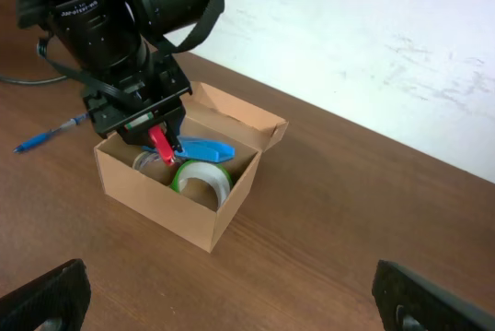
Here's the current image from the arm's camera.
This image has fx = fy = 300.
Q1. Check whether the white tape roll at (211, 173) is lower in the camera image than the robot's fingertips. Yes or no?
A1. No.

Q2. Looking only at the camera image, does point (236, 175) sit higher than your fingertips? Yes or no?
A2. Yes.

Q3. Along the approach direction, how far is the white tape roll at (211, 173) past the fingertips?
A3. 13.5 in.

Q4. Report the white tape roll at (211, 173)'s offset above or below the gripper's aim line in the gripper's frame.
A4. Down 5.2 in.

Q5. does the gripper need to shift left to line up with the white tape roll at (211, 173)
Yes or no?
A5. Yes.

